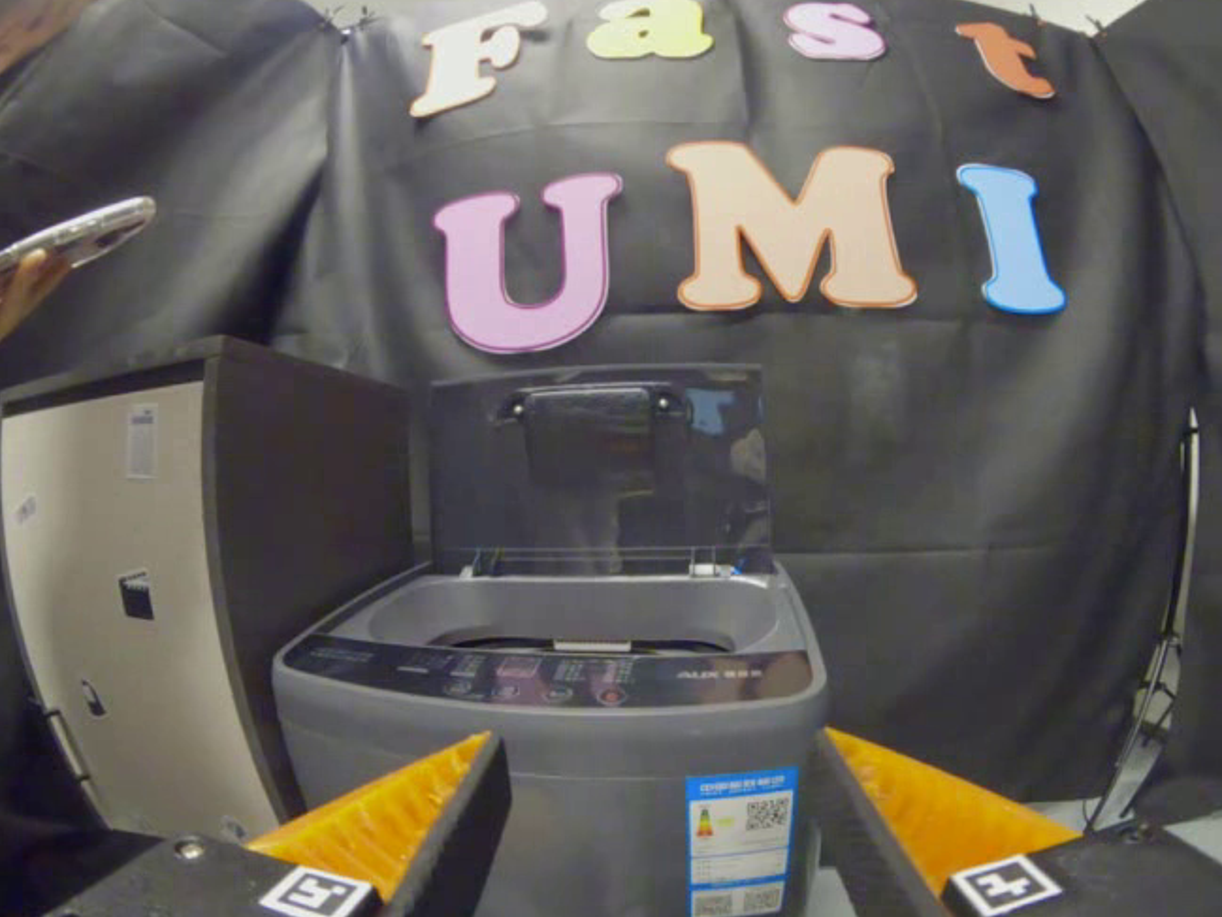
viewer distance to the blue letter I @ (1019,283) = 78 centimetres
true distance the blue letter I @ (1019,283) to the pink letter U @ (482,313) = 81 centimetres
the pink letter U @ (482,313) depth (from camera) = 84 centimetres
